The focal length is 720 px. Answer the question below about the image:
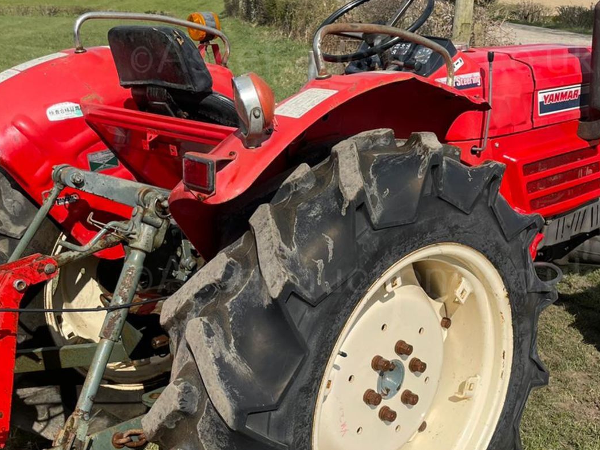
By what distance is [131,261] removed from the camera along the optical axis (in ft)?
5.75

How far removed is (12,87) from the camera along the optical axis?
2452 mm

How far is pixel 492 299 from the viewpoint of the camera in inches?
78.8

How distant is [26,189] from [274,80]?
324 inches

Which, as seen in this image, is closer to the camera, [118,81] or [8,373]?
[8,373]

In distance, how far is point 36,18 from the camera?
76.9 ft

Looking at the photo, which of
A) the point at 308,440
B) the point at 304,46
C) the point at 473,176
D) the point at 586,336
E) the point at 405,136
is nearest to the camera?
the point at 308,440

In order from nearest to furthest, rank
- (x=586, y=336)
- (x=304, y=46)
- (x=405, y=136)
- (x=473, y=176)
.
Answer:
(x=473, y=176)
(x=405, y=136)
(x=586, y=336)
(x=304, y=46)

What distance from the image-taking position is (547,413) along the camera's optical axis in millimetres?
2839

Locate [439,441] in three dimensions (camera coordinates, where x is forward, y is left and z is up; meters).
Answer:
(2.07, -0.41, -0.64)

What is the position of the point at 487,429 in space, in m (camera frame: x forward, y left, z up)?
(2.04, -0.55, -0.60)

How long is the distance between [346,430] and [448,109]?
1.06m

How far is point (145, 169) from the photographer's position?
241 centimetres

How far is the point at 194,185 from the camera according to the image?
1.57 metres

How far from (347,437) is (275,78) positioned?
9133mm

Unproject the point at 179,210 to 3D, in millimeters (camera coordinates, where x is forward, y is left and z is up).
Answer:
(1717, 279, 31)

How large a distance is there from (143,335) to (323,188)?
4.07ft

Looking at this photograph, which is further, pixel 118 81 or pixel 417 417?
pixel 118 81

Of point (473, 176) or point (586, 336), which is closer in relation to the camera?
point (473, 176)

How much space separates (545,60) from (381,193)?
163cm

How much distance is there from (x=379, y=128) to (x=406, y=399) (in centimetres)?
77

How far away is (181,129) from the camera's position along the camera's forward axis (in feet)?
6.43

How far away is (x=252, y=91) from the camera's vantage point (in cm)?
154
